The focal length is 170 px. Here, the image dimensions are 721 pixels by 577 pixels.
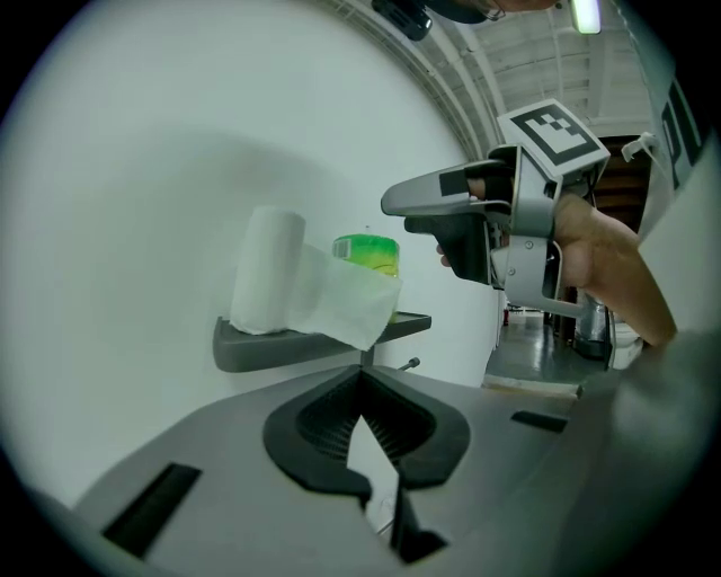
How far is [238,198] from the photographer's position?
0.16 metres

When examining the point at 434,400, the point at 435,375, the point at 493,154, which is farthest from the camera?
the point at 435,375

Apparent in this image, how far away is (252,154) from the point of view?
16.1cm

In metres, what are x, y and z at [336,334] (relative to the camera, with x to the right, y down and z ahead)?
(-0.021, 0.038, 0.132)

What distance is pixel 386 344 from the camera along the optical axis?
13.18 inches

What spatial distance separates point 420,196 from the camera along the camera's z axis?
4.66 inches

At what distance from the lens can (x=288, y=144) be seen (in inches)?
7.59

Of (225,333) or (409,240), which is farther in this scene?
(409,240)

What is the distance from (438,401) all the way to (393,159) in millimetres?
490

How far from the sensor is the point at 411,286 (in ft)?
1.31

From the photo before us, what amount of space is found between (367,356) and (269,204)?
217 millimetres

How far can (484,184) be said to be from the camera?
0.328ft

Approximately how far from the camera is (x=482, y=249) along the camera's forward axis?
0.507 ft

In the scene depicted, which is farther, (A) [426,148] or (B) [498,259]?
(A) [426,148]

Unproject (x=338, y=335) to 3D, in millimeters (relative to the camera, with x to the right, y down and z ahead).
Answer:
(-18, 38, 130)

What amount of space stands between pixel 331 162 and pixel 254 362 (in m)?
0.30

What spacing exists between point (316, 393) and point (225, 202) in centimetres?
21.0

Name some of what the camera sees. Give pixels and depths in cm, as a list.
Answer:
- small metal peg [411, 364]: 27.3 cm
- thin white old roll [265, 272]: 11.9 cm
- dark grey shelf [258, 345]: 9.4 cm
- green wrapper [365, 250]: 18.4 cm
